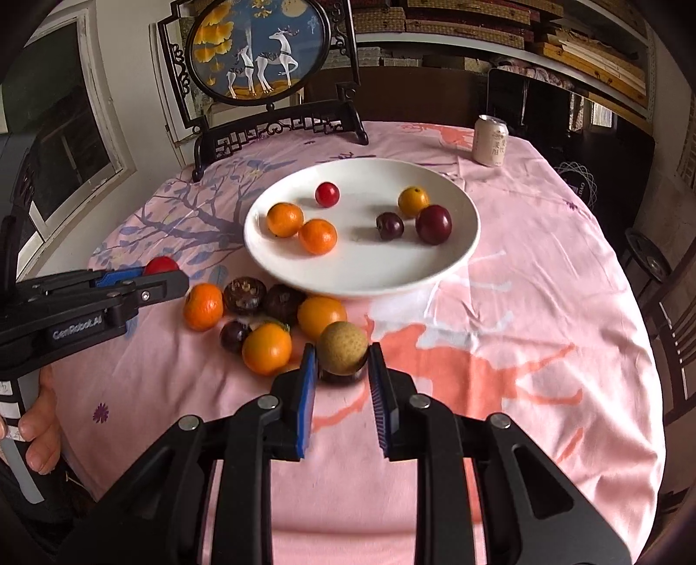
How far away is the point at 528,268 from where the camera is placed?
0.233 metres

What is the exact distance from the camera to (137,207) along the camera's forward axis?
1.022 m

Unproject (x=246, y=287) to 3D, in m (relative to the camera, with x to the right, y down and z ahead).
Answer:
(-0.087, 0.003, 0.228)

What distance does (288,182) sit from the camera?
0.336 m

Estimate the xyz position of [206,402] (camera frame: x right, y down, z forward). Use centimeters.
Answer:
(-11.0, 9.5, 17.8)

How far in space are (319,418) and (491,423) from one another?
135 millimetres

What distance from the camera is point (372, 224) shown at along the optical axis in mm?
297

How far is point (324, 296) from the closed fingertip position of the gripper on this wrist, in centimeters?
8.0

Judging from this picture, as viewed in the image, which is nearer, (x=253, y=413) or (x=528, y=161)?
(x=253, y=413)

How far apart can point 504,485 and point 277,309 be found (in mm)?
200

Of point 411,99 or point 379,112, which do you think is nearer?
point 411,99

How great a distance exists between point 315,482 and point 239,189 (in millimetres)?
429

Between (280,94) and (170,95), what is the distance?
3.619 ft

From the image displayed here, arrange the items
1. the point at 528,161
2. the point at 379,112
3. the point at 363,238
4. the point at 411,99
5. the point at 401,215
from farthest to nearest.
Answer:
the point at 379,112
the point at 411,99
the point at 528,161
the point at 401,215
the point at 363,238

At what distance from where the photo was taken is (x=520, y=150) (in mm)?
455

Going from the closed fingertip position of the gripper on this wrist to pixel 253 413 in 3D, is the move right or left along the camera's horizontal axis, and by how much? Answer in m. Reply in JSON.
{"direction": "left", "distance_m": 0.028}

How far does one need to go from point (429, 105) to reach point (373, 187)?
0.922 m

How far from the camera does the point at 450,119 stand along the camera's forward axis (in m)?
0.933

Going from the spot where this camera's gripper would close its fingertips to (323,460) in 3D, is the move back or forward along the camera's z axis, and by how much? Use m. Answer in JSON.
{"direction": "forward", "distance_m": 0.019}

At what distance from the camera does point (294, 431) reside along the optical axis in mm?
68

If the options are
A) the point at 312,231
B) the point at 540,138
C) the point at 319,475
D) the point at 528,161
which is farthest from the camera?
the point at 540,138

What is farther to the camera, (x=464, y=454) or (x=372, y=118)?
(x=372, y=118)

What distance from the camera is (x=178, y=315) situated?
9.46 inches

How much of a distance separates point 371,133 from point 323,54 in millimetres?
222

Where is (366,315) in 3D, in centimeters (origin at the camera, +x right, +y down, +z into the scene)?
(1.9, 2.7, 22.1)

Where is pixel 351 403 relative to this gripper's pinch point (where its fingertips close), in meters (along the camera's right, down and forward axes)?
(0.004, 0.047, 0.046)

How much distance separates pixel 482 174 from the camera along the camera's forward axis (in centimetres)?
37.8
